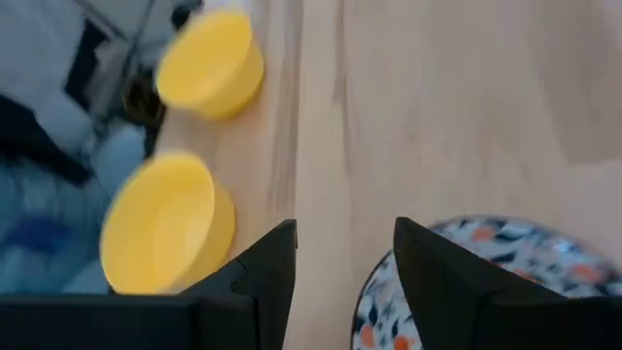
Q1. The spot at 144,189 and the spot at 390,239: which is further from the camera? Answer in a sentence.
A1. The spot at 144,189 is further.

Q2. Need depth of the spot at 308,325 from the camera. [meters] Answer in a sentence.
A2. It's about 0.217 meters away.

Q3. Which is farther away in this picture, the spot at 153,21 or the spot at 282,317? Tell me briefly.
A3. Probably the spot at 153,21.

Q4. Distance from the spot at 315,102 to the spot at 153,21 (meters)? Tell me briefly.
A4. Somewhere around 2.589 meters.

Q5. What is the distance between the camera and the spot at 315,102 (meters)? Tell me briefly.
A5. Roughly 0.295 meters from the viewpoint.

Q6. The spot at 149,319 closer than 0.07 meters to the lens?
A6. yep

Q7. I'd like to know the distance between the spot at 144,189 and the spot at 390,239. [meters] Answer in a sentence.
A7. My estimate is 0.225 meters.

